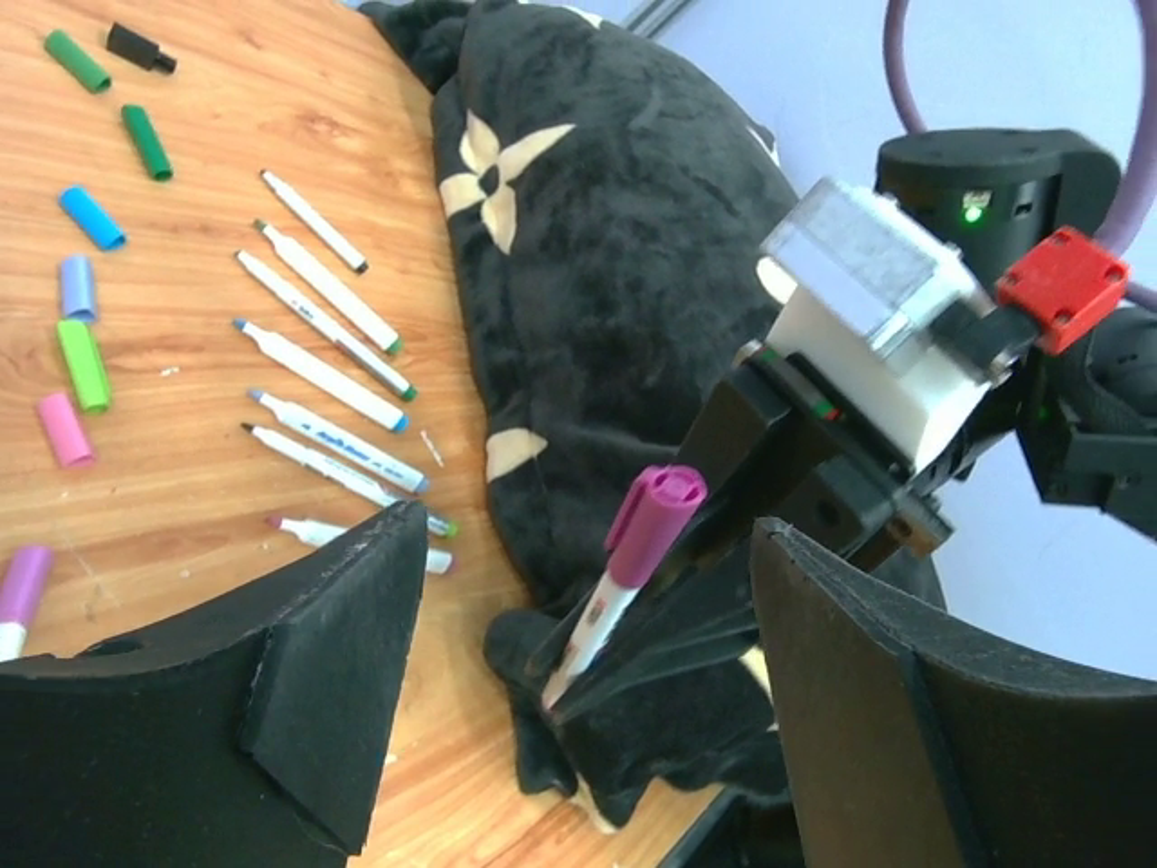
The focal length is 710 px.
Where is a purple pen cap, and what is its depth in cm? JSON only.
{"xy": [664, 496], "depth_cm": 15.5}
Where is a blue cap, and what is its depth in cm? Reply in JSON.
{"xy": [78, 284], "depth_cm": 31.9}
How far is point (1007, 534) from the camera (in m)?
0.657
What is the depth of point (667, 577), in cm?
23.1
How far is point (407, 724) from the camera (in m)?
0.357
